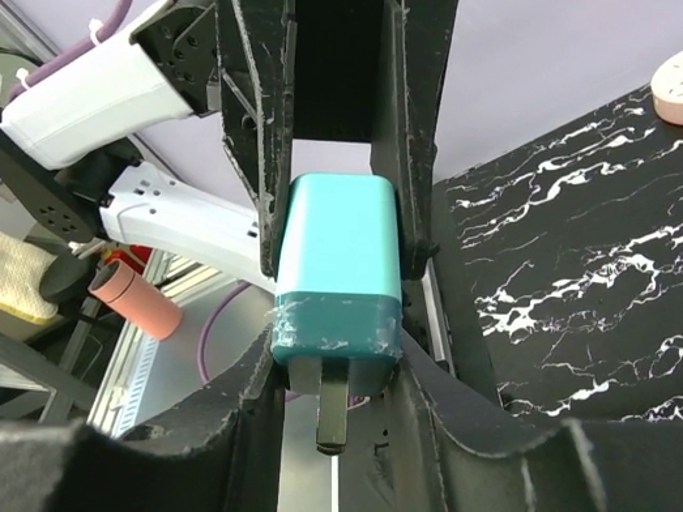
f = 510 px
Can you tell how far point 635,332 is from the camera? A rough figure will do.
16 inches
Give the depth of point 427,192 relative to the camera. A rough figure will do.
5 inches
is point 184,285 further away than 70 inches from cam
(yes/no)
no
Work out whether point 314,197 or point 105,282 is the more distant one.
point 105,282
Tell me the distance between the camera and point 570,230. A rough figure will do.
20 inches
Distance of point 342,37 from the lens? A rough figure will do.
6 inches
Give the 3D distance separating point 635,332 and point 314,197. A rough figure will do.
15 inches
